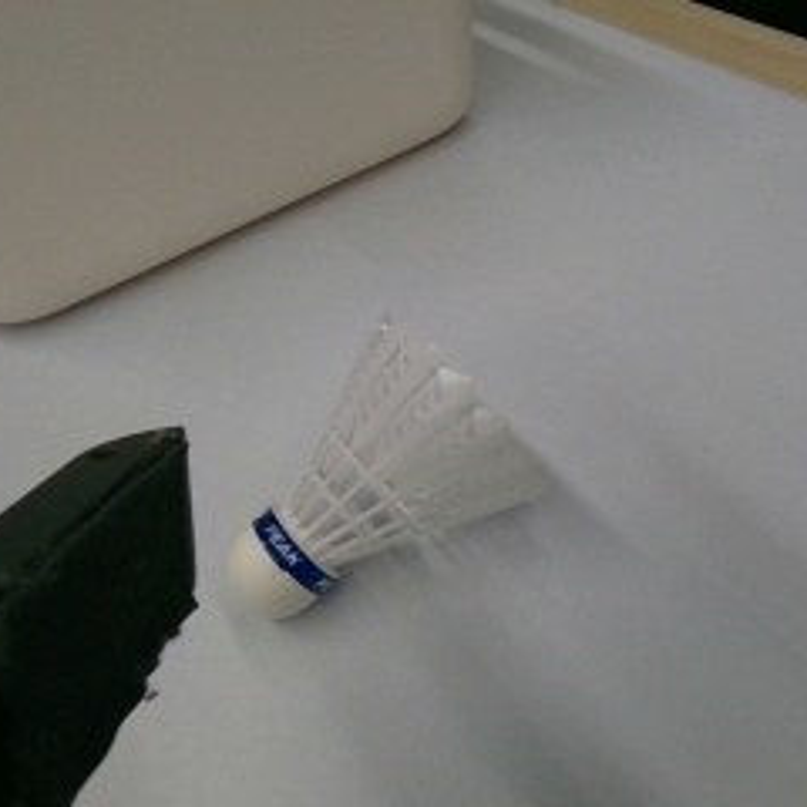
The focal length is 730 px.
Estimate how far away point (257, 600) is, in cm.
17.6
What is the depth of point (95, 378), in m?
0.26
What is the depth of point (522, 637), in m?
0.18
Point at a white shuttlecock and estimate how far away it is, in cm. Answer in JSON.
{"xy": [418, 465], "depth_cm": 16.7}
